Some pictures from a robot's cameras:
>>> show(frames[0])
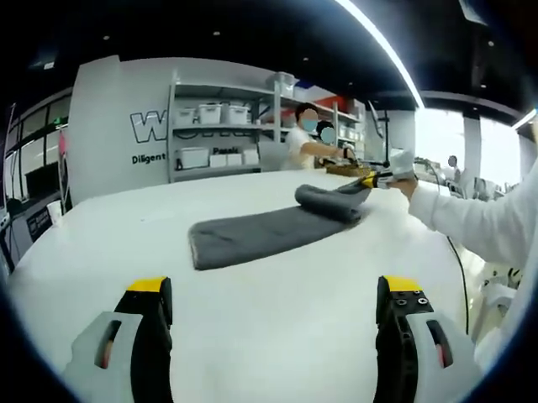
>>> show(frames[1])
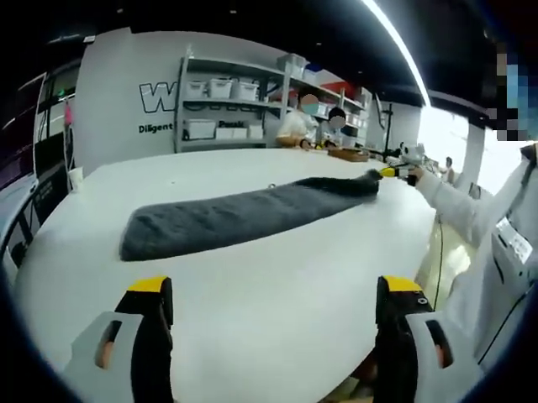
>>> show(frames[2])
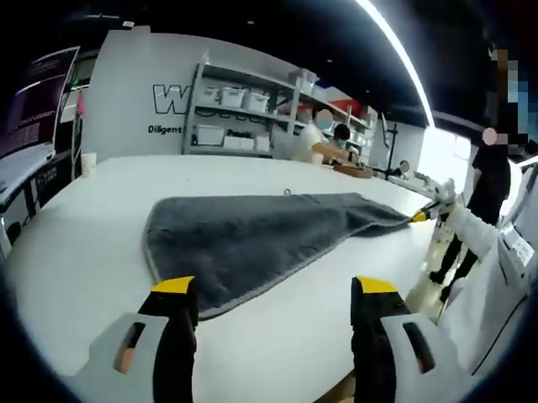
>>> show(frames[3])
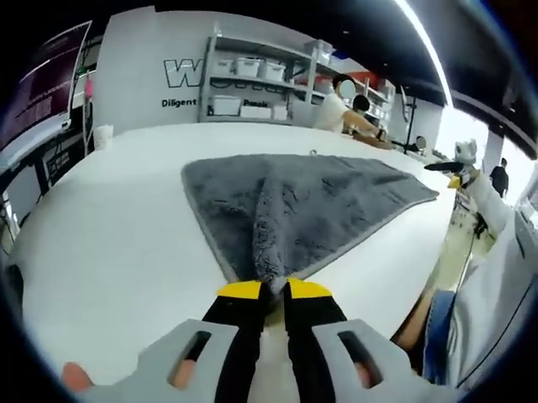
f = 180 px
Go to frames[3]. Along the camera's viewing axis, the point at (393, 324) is 9.1 centimeters out.
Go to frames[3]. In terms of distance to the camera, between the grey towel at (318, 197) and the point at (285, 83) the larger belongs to the point at (285, 83).
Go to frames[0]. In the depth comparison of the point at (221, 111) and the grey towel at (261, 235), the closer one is the grey towel at (261, 235).
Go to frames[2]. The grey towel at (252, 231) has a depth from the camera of 27.7 centimeters.
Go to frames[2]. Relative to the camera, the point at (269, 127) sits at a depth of 312.9 centimeters.
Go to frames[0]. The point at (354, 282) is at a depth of 20.5 centimeters.
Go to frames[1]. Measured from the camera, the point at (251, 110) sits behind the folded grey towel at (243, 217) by 250.0 centimeters.
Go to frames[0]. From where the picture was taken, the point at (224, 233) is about 33.4 centimeters away.
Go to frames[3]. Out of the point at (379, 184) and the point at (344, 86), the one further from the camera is the point at (344, 86).
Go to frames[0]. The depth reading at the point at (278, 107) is 238.6 centimeters.
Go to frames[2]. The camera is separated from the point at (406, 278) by 21.3 centimeters.
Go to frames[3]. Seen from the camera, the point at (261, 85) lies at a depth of 251.3 centimeters.
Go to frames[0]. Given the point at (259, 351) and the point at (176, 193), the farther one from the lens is the point at (176, 193).
